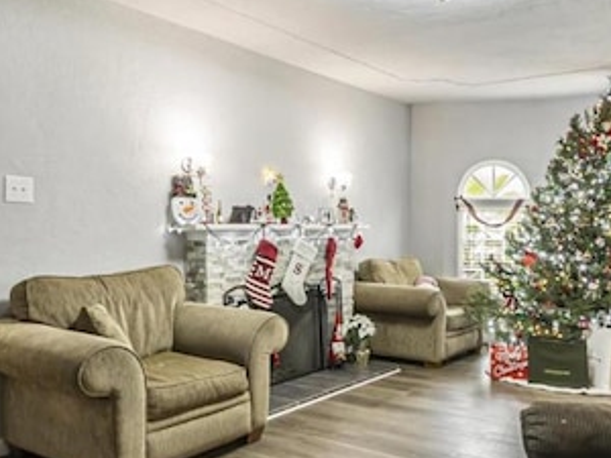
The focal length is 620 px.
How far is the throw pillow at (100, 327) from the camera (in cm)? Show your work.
Edge pixels: (74, 325), (133, 347)
True size ≈ 31.2 cm
Apparent size = √((133 − 74)² + (347 − 325)²) = 63 px
Depth = focal length × true size ÷ apparent size = 620 × 31.2 ÷ 63 = 307.0 cm
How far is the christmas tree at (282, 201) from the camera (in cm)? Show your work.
Edge pixels: (277, 173), (283, 223)
True size ≈ 39.2 cm
Apparent size = √((283 − 277)² + (223 − 173)²) = 50 px
Depth = focal length × true size ÷ apparent size = 620 × 39.2 ÷ 50 = 486.1 cm
